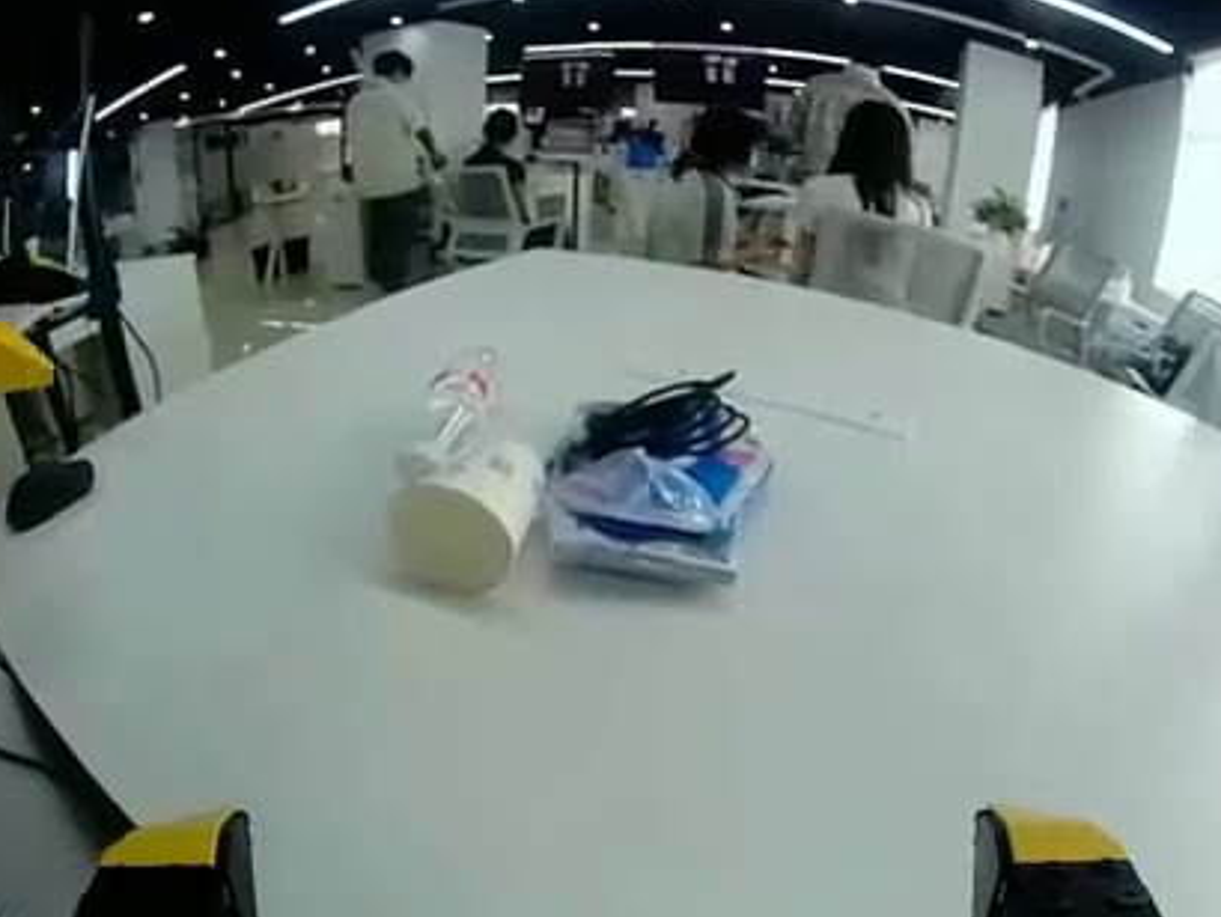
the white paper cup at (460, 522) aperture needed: 7.6 centimetres.
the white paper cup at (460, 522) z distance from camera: 31.8 centimetres.
